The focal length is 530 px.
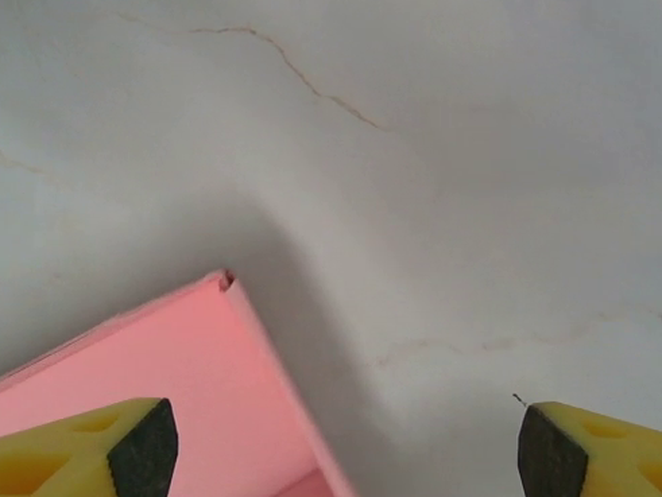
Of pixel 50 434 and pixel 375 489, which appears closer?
pixel 50 434

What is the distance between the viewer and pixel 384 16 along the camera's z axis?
0.237m

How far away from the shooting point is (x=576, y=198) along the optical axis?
0.266 metres

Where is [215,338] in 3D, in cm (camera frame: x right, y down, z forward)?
(-4.9, 3.8, 22.7)

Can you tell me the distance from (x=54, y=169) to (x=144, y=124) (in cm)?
3.9

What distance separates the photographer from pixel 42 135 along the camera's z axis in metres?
0.207

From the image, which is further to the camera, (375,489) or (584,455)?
(375,489)

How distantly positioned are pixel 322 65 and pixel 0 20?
127 mm

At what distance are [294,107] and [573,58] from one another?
0.479ft

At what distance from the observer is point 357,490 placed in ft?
0.811

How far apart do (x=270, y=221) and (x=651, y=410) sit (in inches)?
9.12

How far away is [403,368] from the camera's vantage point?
24.9 centimetres

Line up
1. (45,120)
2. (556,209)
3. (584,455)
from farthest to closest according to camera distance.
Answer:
(556,209) → (45,120) → (584,455)

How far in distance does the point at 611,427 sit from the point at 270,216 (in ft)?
0.562

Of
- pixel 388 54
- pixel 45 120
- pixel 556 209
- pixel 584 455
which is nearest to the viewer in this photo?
pixel 584 455

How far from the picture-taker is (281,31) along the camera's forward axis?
0.227 metres

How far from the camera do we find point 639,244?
0.278 metres

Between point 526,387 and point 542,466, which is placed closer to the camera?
point 542,466

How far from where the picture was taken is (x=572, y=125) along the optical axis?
0.865 feet

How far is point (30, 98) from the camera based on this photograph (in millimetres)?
206

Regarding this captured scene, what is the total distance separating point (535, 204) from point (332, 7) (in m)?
0.136

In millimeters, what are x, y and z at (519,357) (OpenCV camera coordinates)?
(95, 55, 264)

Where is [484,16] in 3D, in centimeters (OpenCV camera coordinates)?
(7.4, -11.1, 24.9)
